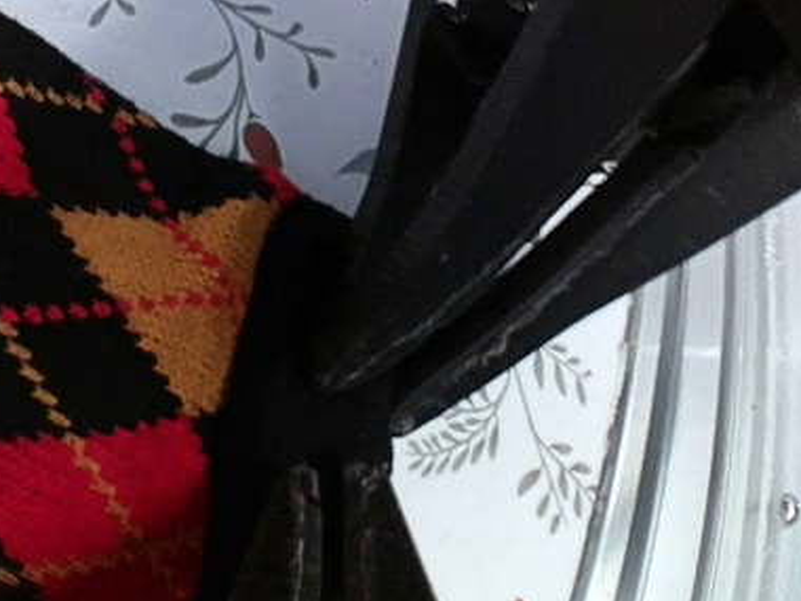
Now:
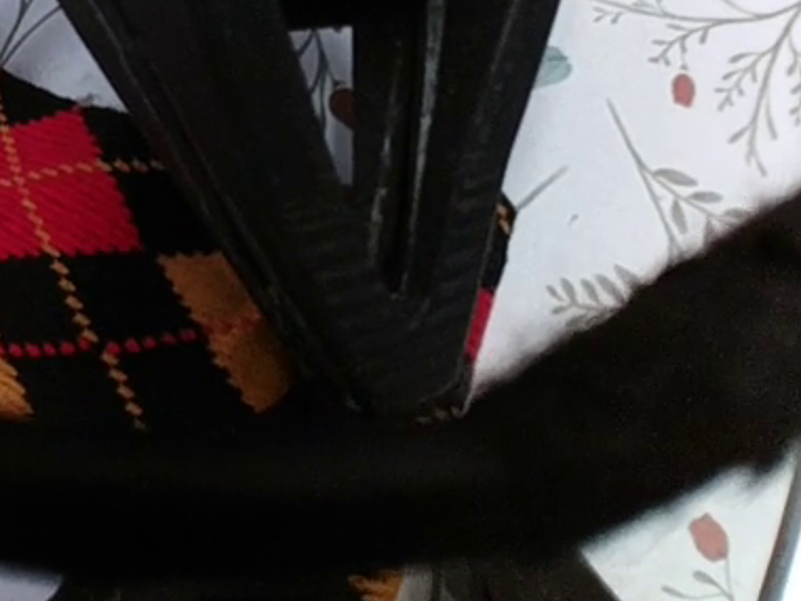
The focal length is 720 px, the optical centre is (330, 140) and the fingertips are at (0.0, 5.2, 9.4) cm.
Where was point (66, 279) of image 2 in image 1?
out of view
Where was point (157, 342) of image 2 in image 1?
[64, 314]
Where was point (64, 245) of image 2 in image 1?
out of view
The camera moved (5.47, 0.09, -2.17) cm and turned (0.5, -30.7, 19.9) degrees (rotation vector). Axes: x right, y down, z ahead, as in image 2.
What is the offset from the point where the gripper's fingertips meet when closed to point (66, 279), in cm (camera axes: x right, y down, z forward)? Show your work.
Match in image 1: out of view, so can't triangulate
Depth ≈ 11.8 cm
Right of the camera ≈ -4.6 cm
Down from the camera ≈ 2.4 cm
Offset = (right, down, depth) - fingertips = (-4.6, 2.4, 11.8) - (0.0, 5.2, 9.4) = (-4.6, -2.8, 2.4) cm
Is that point where the fingertips would close? no
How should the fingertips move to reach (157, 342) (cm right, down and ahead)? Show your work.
Match in image 1: (64, 314)
Lens distortion: significant, but it mostly cancels in the depth
Without the rotation = (64, 314) rotated by (-0.5, 30.7, -19.9) degrees = (529, 328)
Shift in x = 529 - 157 = 372 px
Pixels from centre = 529 - 330 = 199 px
Depth = (focal length * move right - pixels from centre * move ahead) / shift = (720 * 5.47 - 199 * (-2.17)) / 372 = (3938.4 - (-431.83)) / 372 = 4370.23 / 372 = 11.7 cm
Right of the camera ≈ -3.0 cm
Down from the camera ≈ 3.4 cm
Offset = (right, down, depth) - fingertips = (-3.0, 3.4, 11.7) - (0.0, 5.2, 9.4) = (-3.0, -1.8, 2.3) cm
Is that point where the fingertips would close? no
